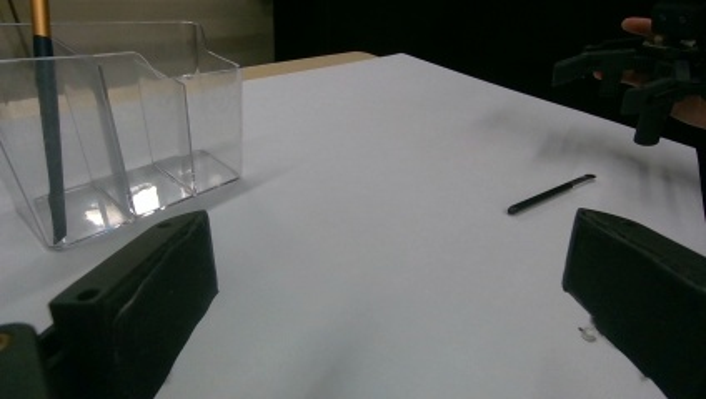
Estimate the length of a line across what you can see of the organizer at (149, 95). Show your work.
True size: about 12.5 cm
Edges: (120, 24), (120, 225)
Size in pixels = 225 - 24 = 201 px
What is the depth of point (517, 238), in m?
0.280
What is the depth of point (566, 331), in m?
0.213
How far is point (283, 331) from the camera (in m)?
0.182
